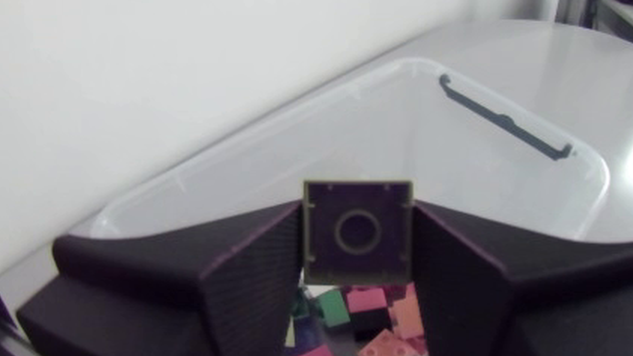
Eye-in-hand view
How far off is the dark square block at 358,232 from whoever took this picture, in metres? 0.097m
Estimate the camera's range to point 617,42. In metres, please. 0.556m
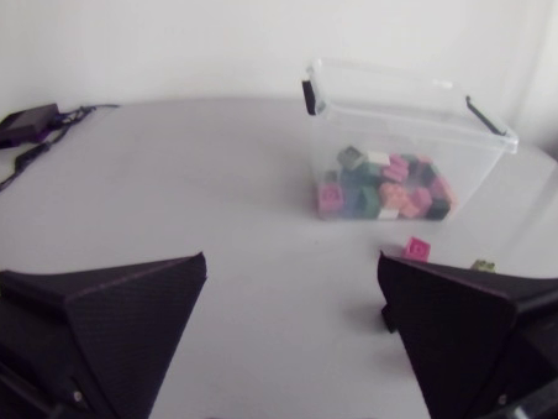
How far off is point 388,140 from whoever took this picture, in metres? 0.274m
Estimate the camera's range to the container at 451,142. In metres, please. 0.262m
